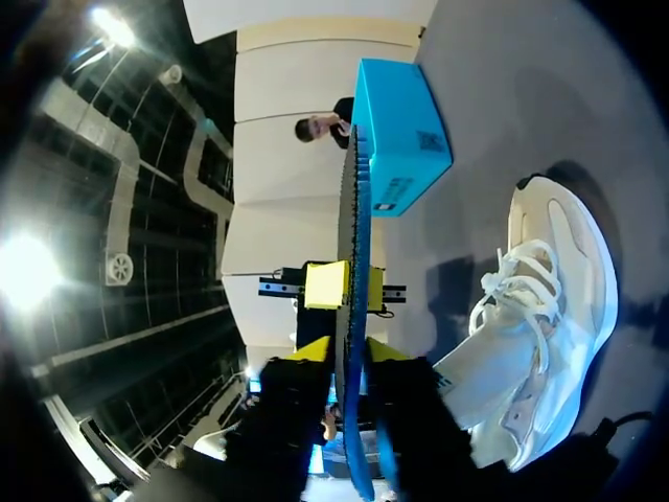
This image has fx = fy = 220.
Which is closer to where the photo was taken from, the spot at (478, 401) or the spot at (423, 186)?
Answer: the spot at (478, 401)
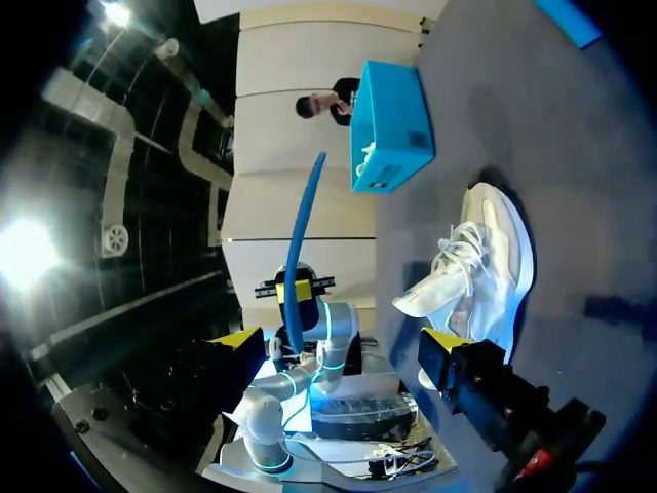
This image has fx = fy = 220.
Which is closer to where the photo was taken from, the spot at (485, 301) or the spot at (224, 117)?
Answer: the spot at (485, 301)
